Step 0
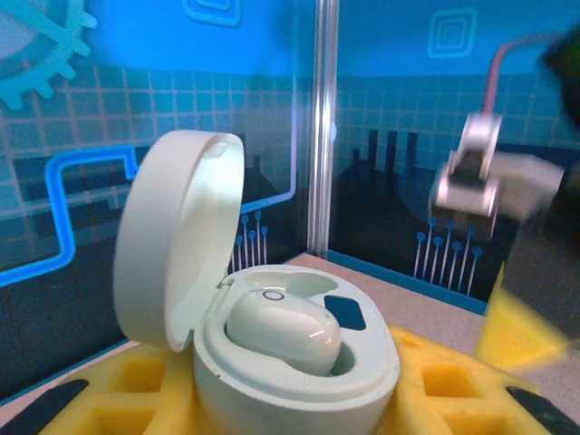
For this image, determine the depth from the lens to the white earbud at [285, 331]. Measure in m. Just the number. 0.059
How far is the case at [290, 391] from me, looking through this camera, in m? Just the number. 0.051
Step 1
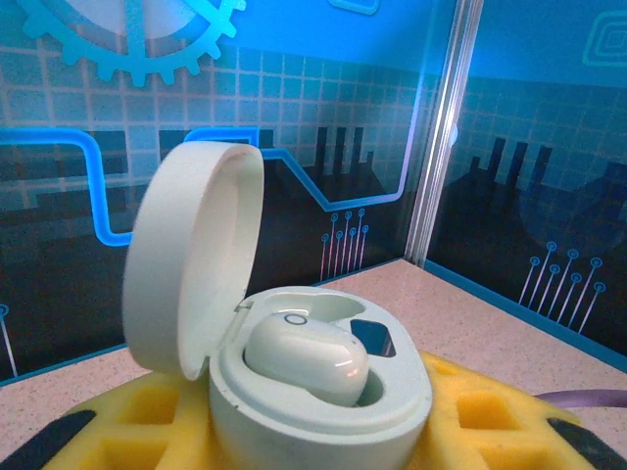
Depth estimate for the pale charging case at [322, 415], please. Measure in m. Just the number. 0.052
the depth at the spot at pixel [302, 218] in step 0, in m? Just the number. 0.860
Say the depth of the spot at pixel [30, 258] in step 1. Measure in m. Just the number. 0.448
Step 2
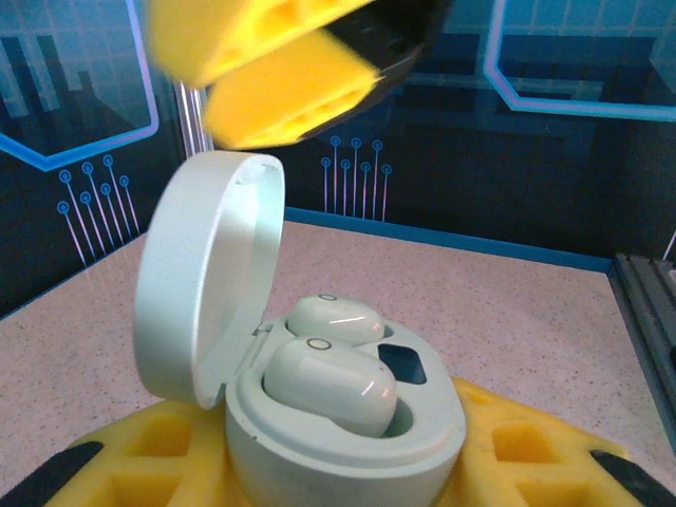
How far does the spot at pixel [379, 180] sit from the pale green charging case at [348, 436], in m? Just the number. 0.665
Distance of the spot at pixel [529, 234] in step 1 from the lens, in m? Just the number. 0.723
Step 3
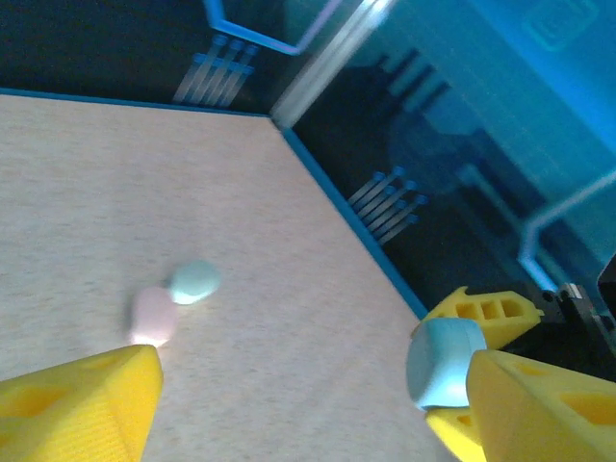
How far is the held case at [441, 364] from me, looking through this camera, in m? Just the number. 0.166
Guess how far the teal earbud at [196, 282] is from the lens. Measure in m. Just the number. 0.409
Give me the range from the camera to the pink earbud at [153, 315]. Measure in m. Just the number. 0.356
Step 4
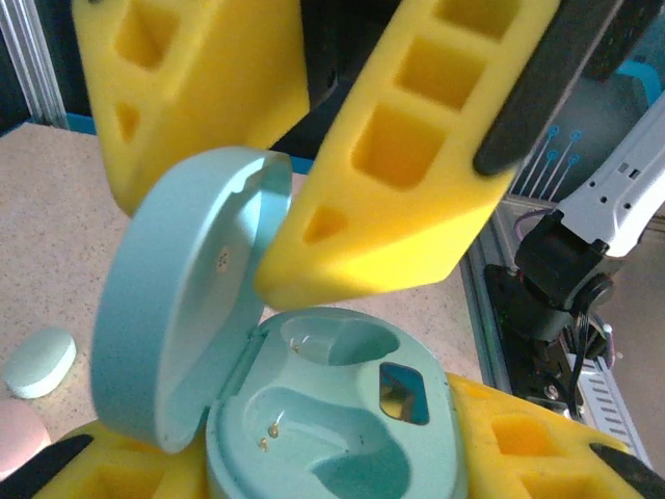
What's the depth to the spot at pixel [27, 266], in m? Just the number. 0.433
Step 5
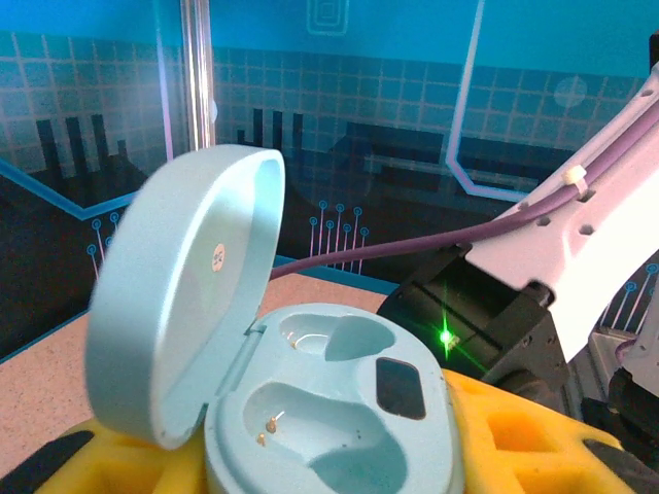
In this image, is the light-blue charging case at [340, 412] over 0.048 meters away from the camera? Yep.
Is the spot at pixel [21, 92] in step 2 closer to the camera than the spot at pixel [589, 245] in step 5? Nope.
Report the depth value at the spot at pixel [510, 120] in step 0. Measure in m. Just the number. 0.580
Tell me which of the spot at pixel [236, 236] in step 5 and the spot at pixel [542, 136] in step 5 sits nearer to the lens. spot at pixel [236, 236] in step 5
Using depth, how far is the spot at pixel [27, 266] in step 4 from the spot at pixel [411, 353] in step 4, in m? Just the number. 0.494
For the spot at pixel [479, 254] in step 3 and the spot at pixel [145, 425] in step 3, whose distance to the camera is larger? spot at pixel [479, 254] in step 3
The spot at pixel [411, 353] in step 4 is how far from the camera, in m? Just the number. 0.080
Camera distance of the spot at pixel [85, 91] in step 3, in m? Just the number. 0.519
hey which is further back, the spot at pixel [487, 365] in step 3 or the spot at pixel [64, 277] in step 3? spot at pixel [64, 277] in step 3
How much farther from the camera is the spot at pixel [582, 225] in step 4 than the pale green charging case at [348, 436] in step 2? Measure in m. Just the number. 0.306
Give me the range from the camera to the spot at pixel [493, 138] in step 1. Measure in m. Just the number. 0.746
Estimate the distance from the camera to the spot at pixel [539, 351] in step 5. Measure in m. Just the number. 0.164
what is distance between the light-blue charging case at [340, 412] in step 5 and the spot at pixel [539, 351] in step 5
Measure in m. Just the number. 0.133
